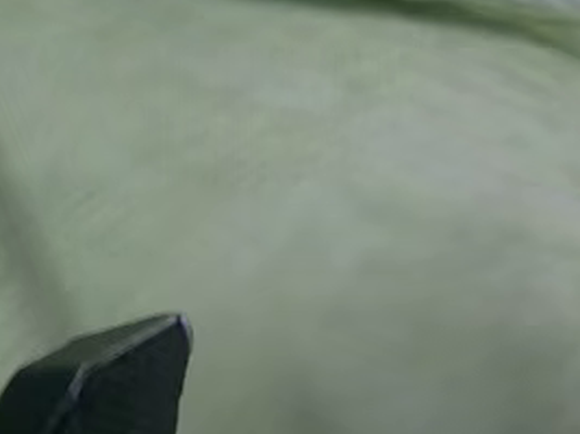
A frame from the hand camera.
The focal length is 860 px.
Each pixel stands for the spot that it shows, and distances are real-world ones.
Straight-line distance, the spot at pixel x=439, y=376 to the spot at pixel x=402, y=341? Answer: 0.4 in
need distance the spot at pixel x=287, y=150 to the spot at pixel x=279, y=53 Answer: 1.5 in
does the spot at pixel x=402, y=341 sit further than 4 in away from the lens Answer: yes
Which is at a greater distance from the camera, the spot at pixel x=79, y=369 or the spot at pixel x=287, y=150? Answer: the spot at pixel x=287, y=150
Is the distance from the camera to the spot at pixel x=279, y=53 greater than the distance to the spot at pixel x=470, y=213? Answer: yes
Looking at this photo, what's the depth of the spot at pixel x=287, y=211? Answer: 7.3 in
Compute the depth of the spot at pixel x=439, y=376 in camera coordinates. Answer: 6.1 in
